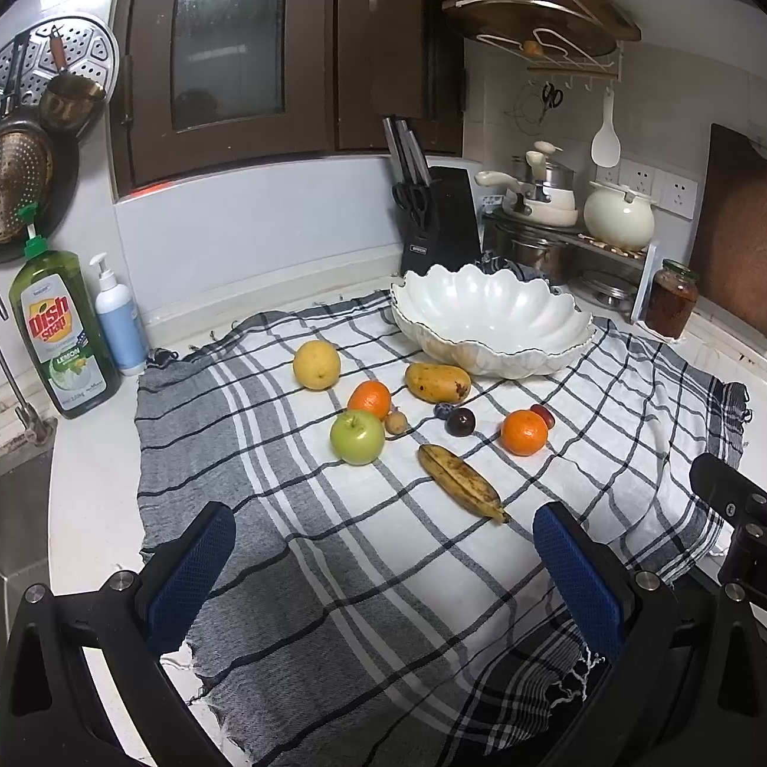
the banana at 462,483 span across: 2.9 cm
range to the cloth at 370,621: 21.6 cm
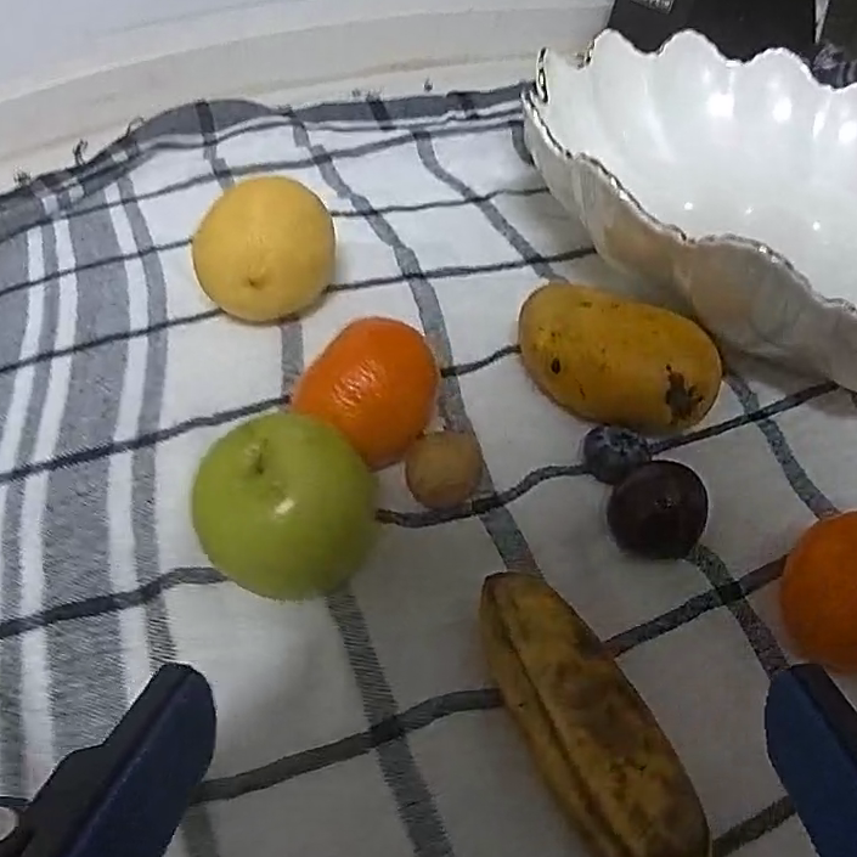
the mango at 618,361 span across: 4.3 cm
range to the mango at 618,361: 23.0 cm
